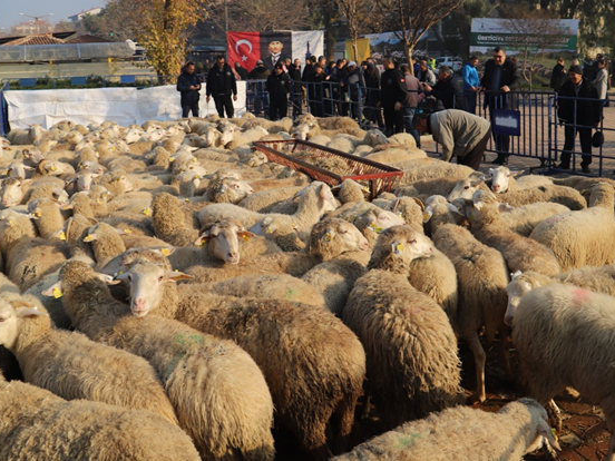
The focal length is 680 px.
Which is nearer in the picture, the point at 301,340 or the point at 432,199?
the point at 301,340

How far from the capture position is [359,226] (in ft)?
20.3

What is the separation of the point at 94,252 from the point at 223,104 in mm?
13093

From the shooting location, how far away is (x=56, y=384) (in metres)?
3.72

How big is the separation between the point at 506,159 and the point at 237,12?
5475 centimetres

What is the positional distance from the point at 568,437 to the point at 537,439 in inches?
33.0

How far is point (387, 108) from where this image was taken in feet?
45.6

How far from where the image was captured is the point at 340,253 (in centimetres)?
550

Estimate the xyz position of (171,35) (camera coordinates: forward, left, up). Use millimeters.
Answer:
(25184, 5070, 7265)

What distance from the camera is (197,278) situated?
521 centimetres

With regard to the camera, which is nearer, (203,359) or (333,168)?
(203,359)

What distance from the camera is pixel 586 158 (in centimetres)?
1114

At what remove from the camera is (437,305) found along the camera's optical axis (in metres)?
4.33

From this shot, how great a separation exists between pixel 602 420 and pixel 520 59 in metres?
36.3

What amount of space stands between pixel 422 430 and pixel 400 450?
20 cm

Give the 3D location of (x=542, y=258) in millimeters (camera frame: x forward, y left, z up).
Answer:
(5301, -1843, -223)

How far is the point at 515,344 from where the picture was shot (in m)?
4.39

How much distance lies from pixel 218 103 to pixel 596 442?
51.5ft

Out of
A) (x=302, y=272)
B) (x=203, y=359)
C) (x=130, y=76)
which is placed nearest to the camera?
(x=203, y=359)

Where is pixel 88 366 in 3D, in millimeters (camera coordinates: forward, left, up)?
(3682, 1188, -741)

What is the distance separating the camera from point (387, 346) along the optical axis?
4027 millimetres

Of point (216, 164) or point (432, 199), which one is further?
point (216, 164)

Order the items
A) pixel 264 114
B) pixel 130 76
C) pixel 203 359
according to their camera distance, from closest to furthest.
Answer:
pixel 203 359 < pixel 264 114 < pixel 130 76
